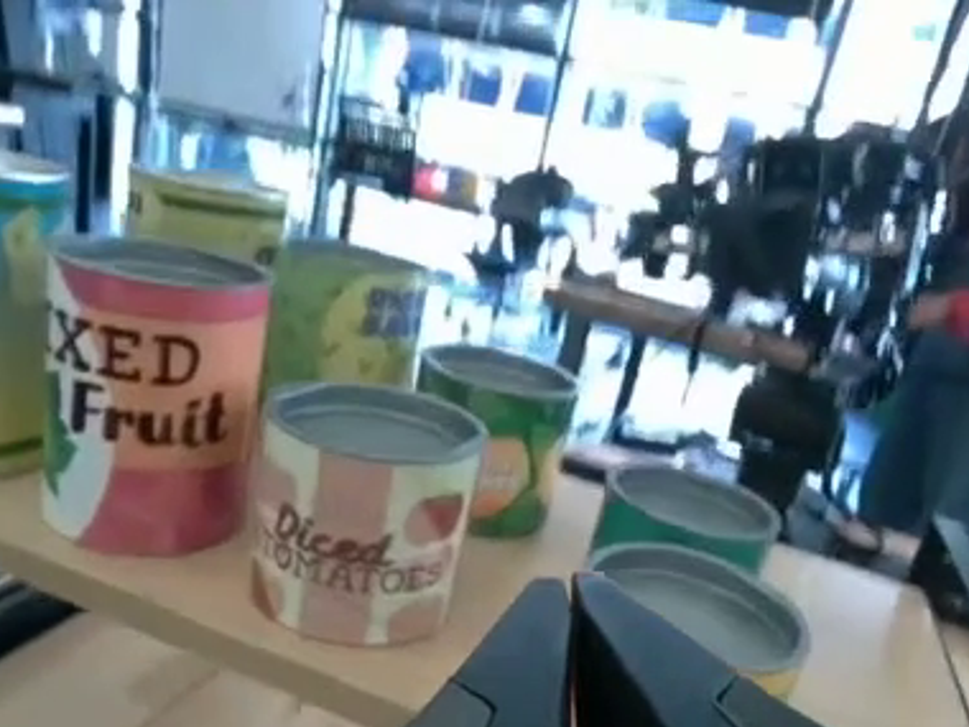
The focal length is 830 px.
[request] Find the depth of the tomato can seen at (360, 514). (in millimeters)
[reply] 217
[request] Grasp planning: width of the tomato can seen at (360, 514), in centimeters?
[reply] 6.0
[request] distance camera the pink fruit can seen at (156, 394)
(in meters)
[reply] 0.234
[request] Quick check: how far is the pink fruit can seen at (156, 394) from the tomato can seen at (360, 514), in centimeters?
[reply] 7.1
